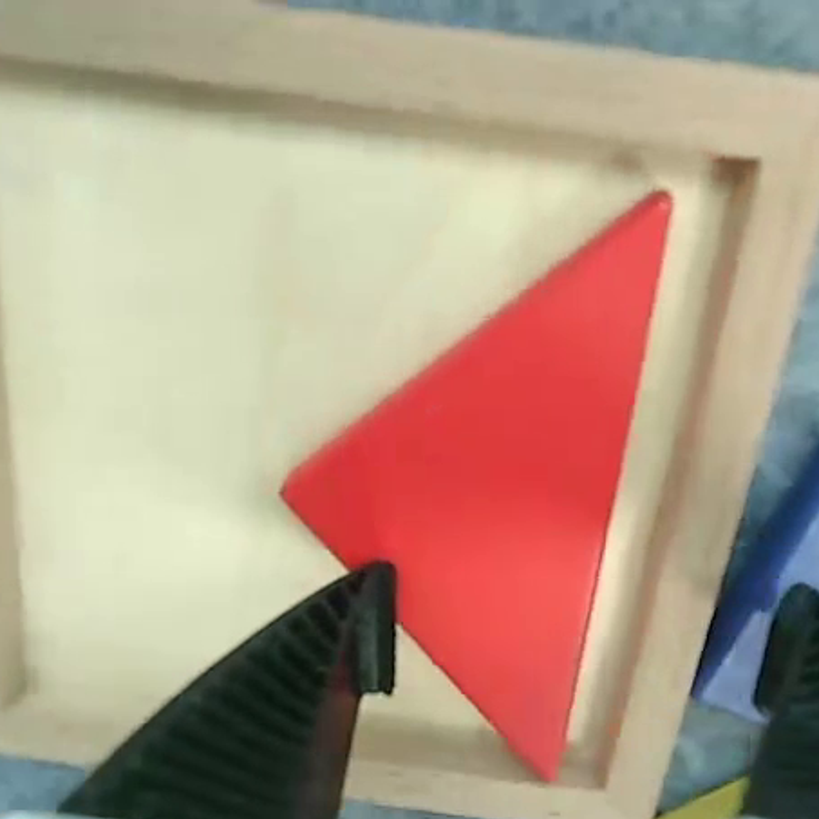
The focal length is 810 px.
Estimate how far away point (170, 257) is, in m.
0.11
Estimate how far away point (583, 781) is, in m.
0.14
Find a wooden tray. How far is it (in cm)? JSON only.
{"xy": [169, 270], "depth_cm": 11.5}
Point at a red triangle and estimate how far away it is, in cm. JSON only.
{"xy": [474, 480], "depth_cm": 12.0}
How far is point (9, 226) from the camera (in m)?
0.12
